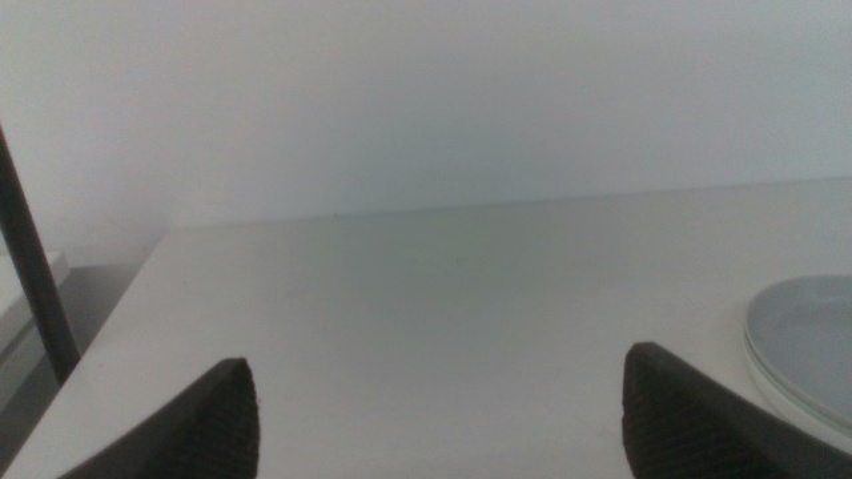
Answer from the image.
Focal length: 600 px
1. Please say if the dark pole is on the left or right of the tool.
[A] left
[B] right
A
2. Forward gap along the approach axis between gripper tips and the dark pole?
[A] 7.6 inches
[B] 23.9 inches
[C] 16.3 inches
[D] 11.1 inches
D
